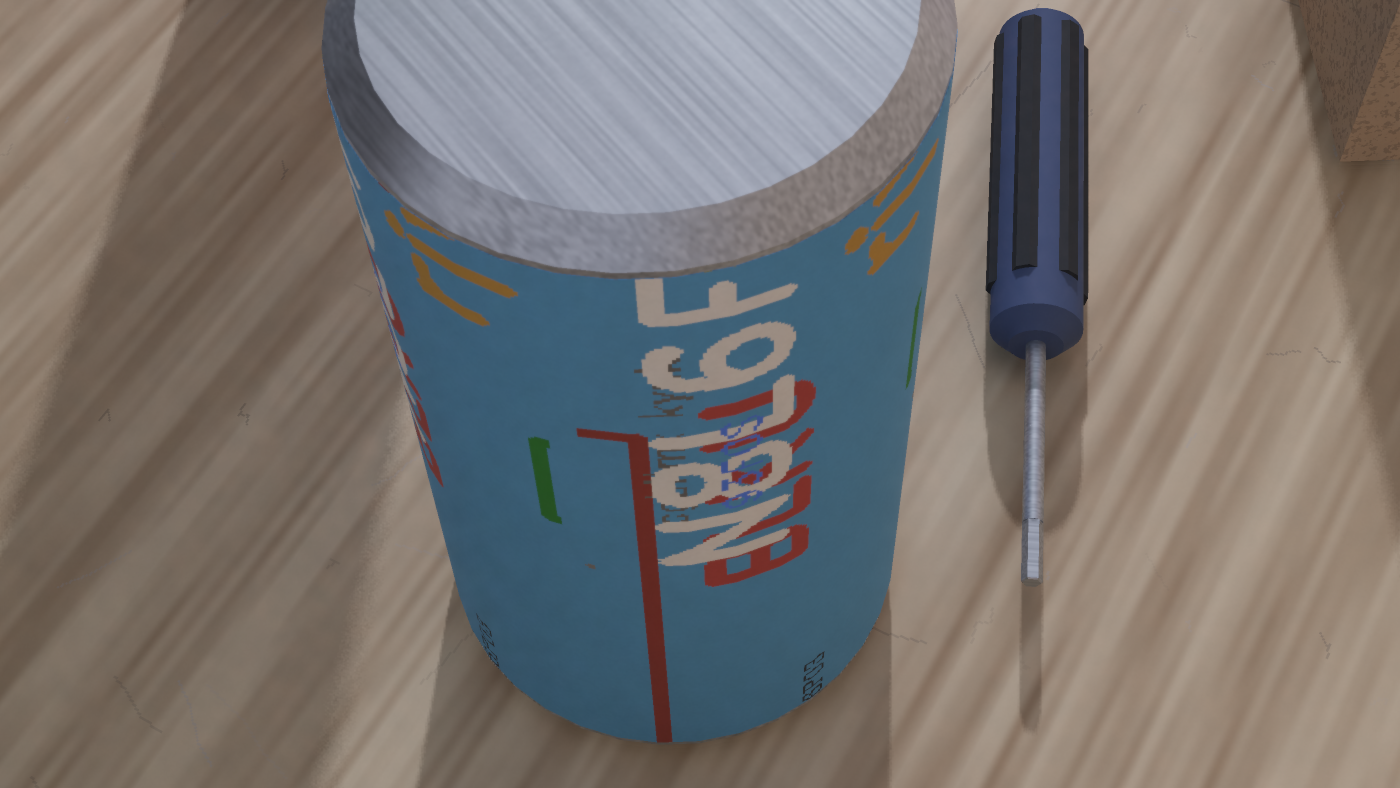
The actual distance between the screwdriver at 1038,222 and the can at 655,325 is close to 138 mm.
The actual distance between pixel 843,177 and pixel 742,741 is close to 121 mm.
The actual distance between pixel 928,246 and pixel 1147,507 is close to 101 mm.
The actual distance between pixel 1197,232 and pixel 476,55 is close to 174 mm.
Weighing the can at 655,325 against the screwdriver at 1038,222 for camera distance, the nearer is the can.
Of the pair pixel 843,177 and pixel 1197,232, the one farther out is pixel 1197,232.
